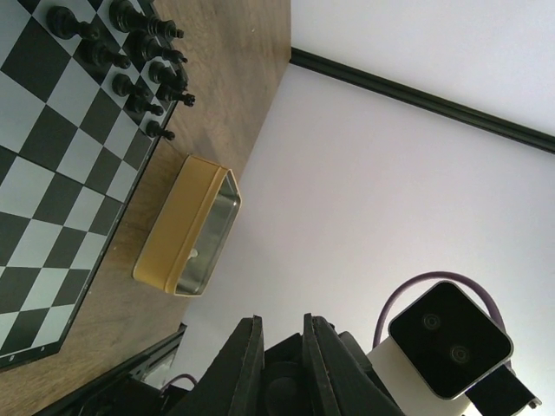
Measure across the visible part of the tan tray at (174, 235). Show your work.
True size: about 17.4 cm
Opposite edges: (164, 291), (218, 165)
Size in pixels = sqrt((218 - 164)^2 + (291 - 165)^2) = 137 px
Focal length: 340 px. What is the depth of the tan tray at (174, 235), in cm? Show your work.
Distance = focal length * true size / size in pixels = 340 * 17.4 / 137 = 43.2 cm
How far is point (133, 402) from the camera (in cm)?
46.5
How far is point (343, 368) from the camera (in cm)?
6.2
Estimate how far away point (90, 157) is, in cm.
24.3
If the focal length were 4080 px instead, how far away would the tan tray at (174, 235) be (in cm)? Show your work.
Distance = focal length * true size / size in pixels = 4080 * 17.4 / 137 = 518.2 cm
